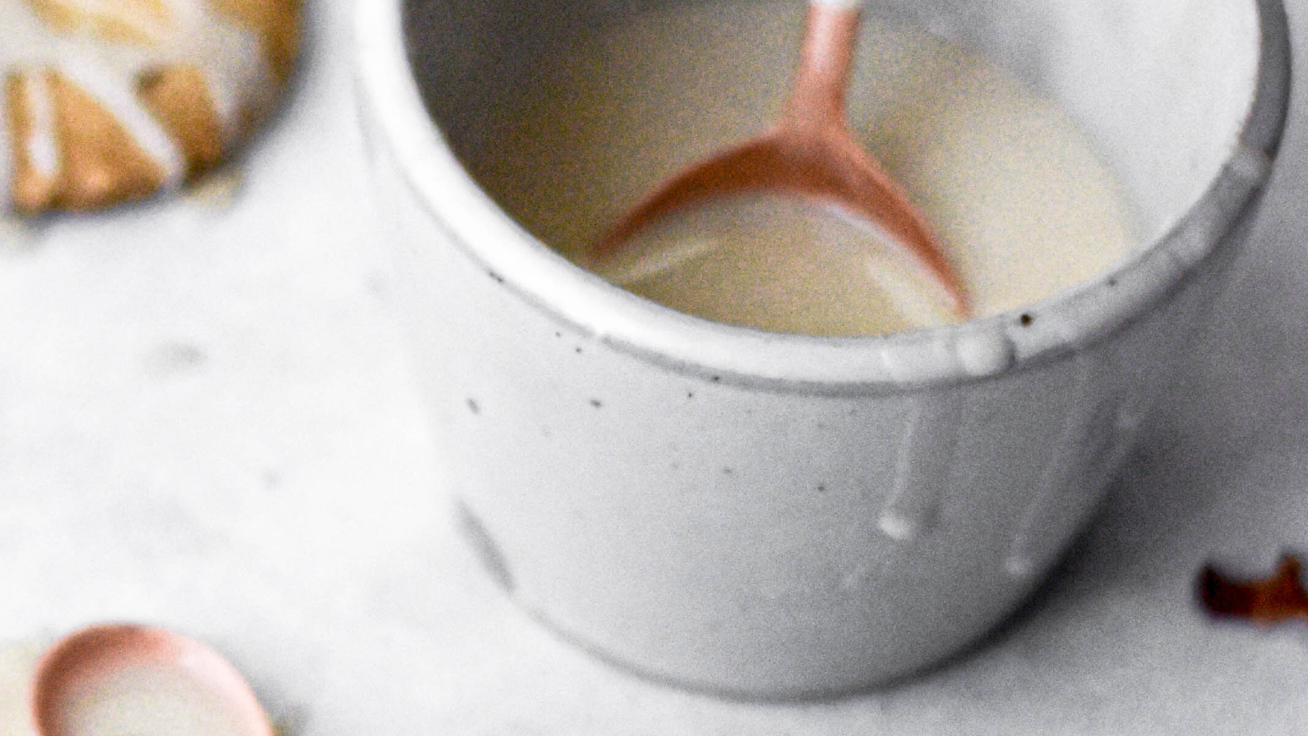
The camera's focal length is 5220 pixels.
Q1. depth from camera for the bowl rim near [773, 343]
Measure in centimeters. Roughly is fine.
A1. 44 cm

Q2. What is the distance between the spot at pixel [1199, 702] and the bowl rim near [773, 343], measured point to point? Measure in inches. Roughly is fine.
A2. 3 in

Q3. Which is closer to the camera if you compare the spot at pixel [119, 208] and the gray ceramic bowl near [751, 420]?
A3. the gray ceramic bowl near [751, 420]

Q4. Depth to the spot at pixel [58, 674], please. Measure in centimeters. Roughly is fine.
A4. 49 cm

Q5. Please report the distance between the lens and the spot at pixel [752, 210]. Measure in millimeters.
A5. 492 mm

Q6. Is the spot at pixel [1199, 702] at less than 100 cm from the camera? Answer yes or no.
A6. yes

